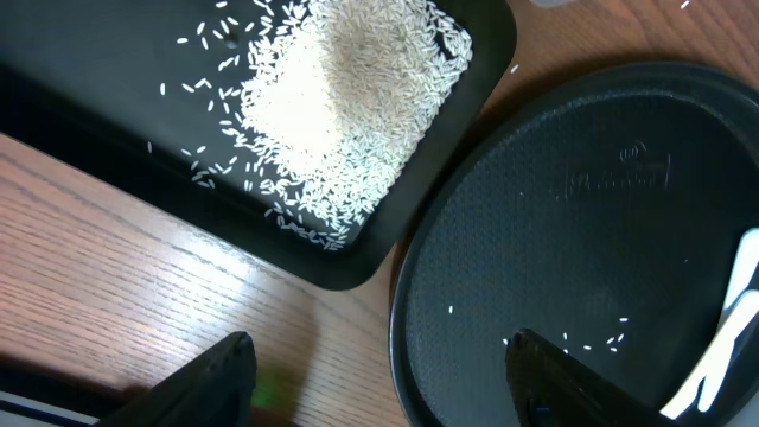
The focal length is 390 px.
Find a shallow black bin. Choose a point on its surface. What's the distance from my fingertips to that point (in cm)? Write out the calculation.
Where the fingertips would meet: pixel (378, 350), depth ≈ 9.5 cm
Shallow black bin: pixel (71, 107), depth ≈ 21.2 cm
Ahead = object depth - fingertip depth = 21.2 - 9.5 = 11.7 cm
Right of the fingertips ≈ -17.2 cm
Down from the fingertips ≈ -9.3 cm
Distance = sqrt(ahead^2 + right^2 + down^2) = sqrt(11.7^2 + (-17.2)^2 + (-9.3)^2) = 22.8 cm
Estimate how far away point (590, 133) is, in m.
0.269
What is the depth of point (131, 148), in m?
0.223
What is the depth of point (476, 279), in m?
0.285
